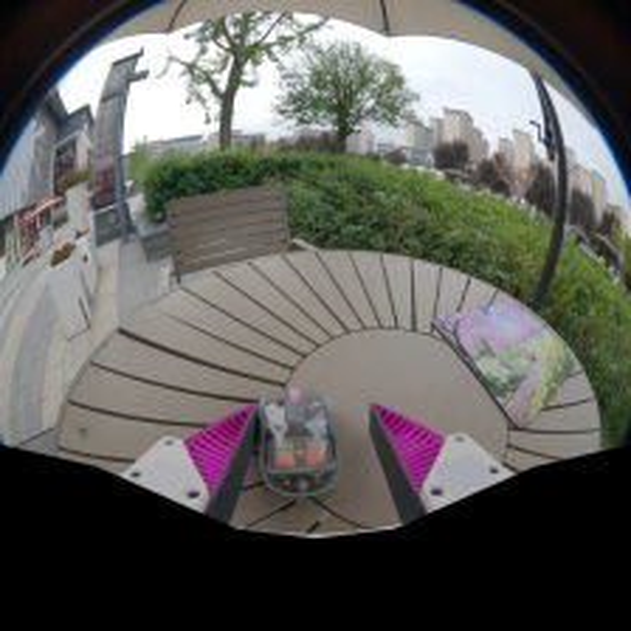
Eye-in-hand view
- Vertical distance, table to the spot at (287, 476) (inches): 1.5
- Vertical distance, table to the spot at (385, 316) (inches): 0.0
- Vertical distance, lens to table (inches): 7.8
